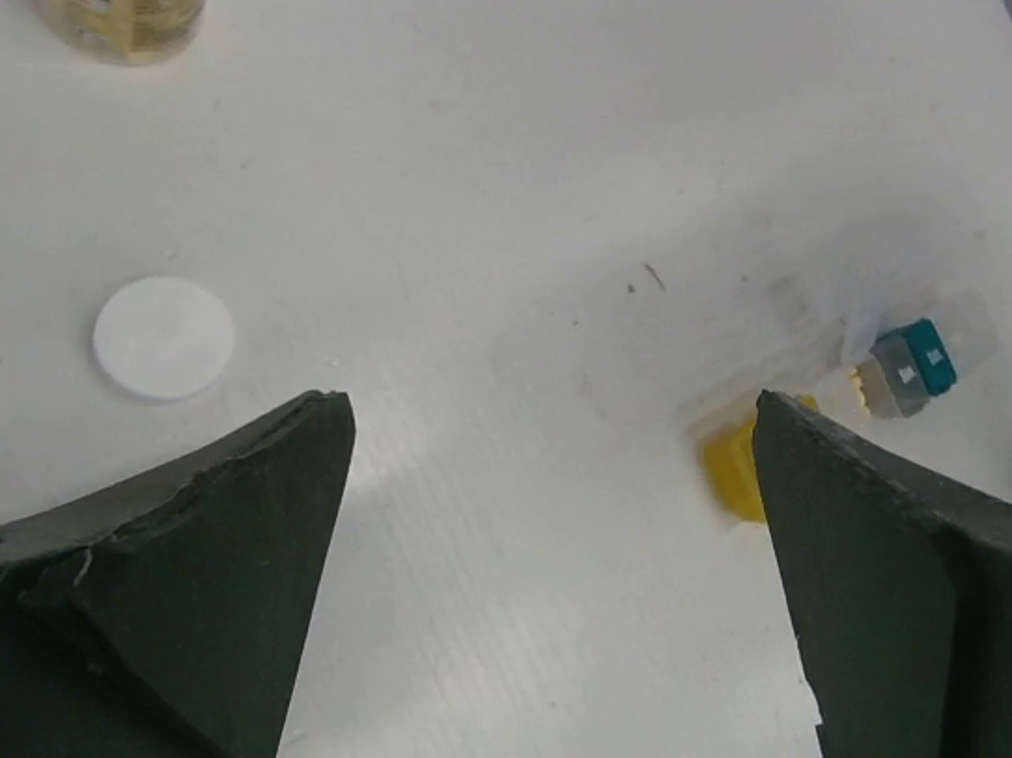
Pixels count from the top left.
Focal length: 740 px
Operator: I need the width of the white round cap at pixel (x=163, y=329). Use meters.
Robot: 0.040 m
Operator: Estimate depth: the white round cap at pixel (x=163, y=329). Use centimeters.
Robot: 23.2 cm
